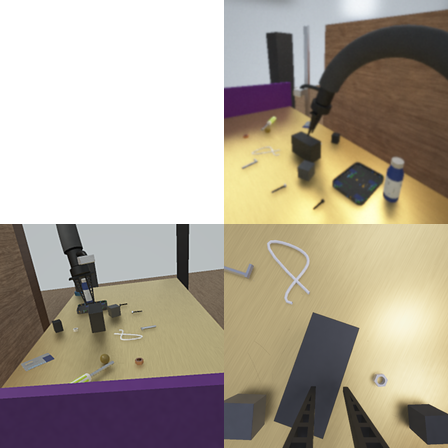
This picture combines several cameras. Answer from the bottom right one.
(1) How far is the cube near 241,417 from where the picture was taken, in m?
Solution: about 0.173 metres
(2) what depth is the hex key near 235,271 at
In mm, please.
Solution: about 222 millimetres
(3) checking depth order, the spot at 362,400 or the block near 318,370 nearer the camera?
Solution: the block near 318,370
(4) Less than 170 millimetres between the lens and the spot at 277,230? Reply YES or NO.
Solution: NO
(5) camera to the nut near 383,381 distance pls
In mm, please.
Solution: about 221 millimetres
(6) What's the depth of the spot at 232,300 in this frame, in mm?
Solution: about 224 millimetres
